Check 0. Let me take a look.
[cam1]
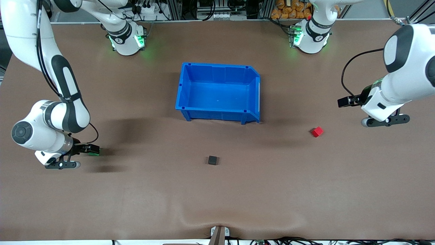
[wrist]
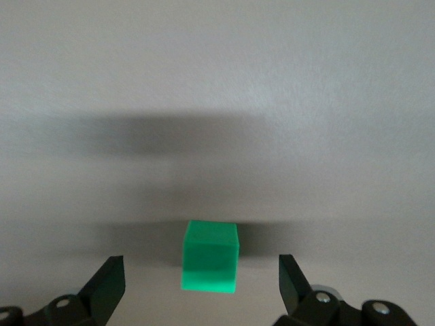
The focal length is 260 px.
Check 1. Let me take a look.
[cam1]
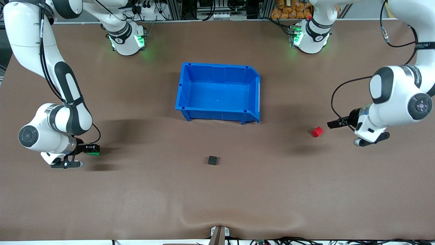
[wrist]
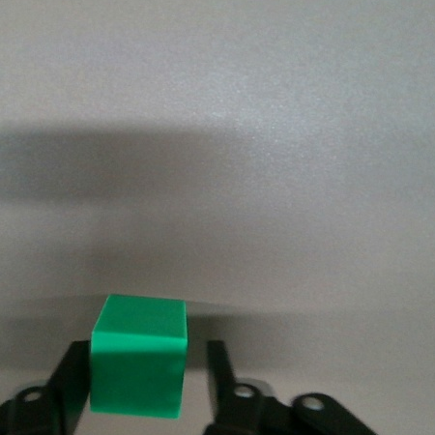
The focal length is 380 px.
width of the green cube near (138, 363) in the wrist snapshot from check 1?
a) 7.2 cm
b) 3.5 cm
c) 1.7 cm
b) 3.5 cm
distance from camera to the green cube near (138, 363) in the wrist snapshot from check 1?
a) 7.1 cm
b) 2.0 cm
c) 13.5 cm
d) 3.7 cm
c) 13.5 cm
